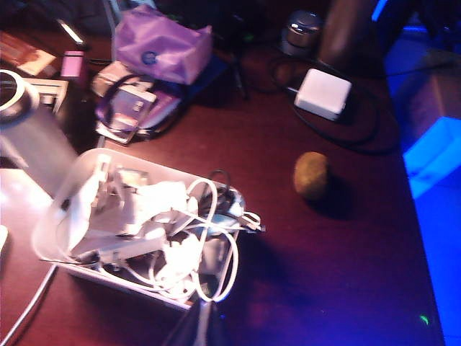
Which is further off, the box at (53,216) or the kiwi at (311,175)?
Probably the kiwi.

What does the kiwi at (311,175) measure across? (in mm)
Just about 51 mm.

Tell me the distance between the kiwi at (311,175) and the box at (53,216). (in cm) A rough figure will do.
About 34 cm, straight-line.

